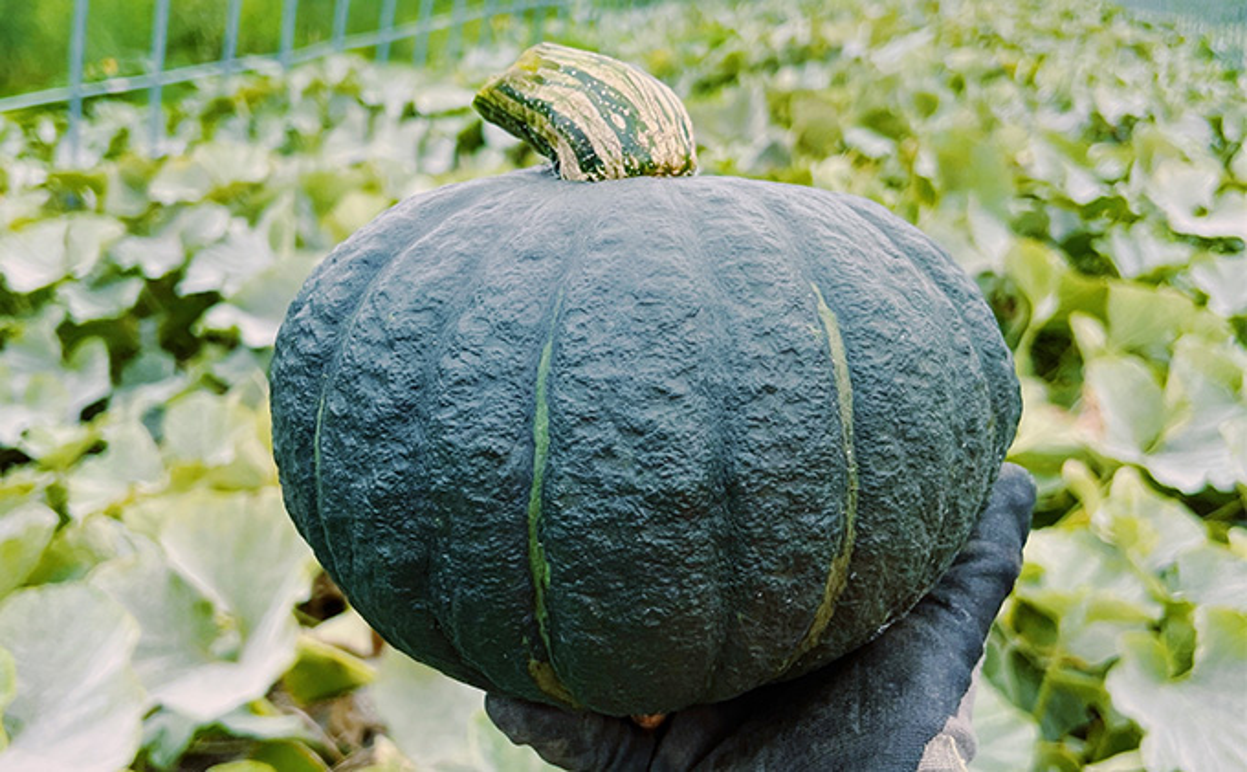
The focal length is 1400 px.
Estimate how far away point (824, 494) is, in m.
0.336
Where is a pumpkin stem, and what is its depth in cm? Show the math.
Location: (591, 114)
Edges: (486, 83), (695, 149)
Apparent size = sqrt((695 - 486)**2 + (149 - 83)**2) = 219 px
Physical size ~ 6.1 cm
Depth = focal length * physical size / apparent size = 1400 * 6.1 / 219 = 39.0 cm
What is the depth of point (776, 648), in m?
0.345
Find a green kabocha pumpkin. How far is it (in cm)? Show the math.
Location: (635, 413)
Edges: (272, 391), (1009, 430)
Apparent size = sqrt((1009 - 272)**2 + (430 - 391)**2) = 738 px
Physical size ~ 18.1 cm
Depth = focal length * physical size / apparent size = 1400 * 18.1 / 738 = 34.3 cm
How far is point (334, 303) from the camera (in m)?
0.371
